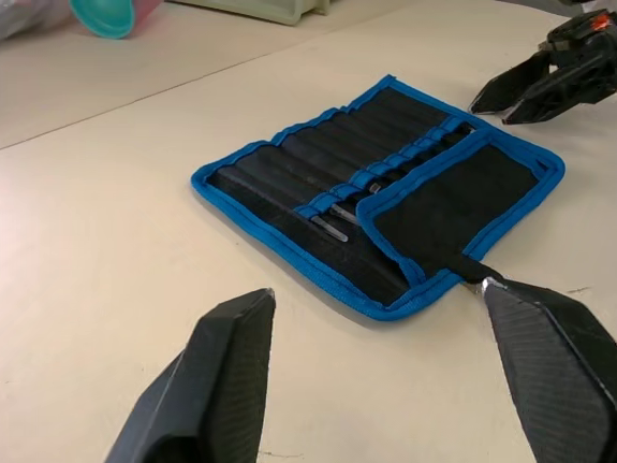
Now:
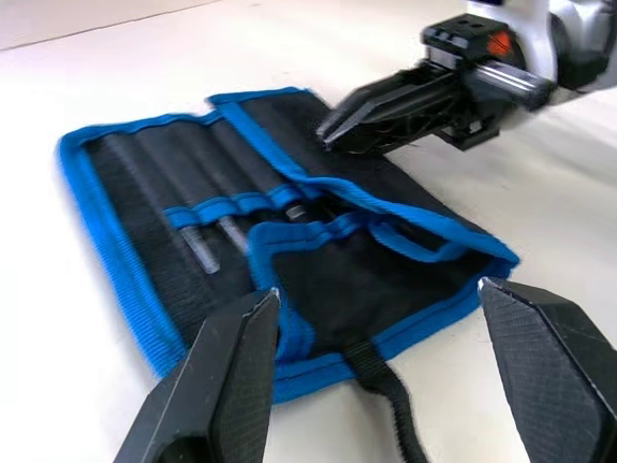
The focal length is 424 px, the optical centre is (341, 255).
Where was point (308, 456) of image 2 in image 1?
[354, 347]
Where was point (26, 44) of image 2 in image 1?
[148, 96]
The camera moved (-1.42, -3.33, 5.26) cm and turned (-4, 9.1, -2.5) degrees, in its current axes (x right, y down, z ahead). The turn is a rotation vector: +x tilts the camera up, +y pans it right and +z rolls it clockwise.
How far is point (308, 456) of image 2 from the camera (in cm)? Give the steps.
Same point in image 1: (354, 347)
Lens distortion: small
Without the rotation = (354, 347) rotated by (4, -9.1, 2.5) degrees = (283, 316)
Disparity in y = 316 - 456 = -140 px
Pixels from centre = 316 - 255 = 61 px
Depth = (focal length * move down - pixels from centre * move ahead) / disparity = (424 * (-3.33) - 61 * 5.26) / (-140) = (-1411.92 - 320.86) / (-140) = -1732.78 / (-140) = 12.4 cm
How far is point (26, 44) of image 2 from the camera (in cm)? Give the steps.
Same point in image 1: (148, 96)
Lens distortion: too large to triangulate
Depth: about 23.9 cm
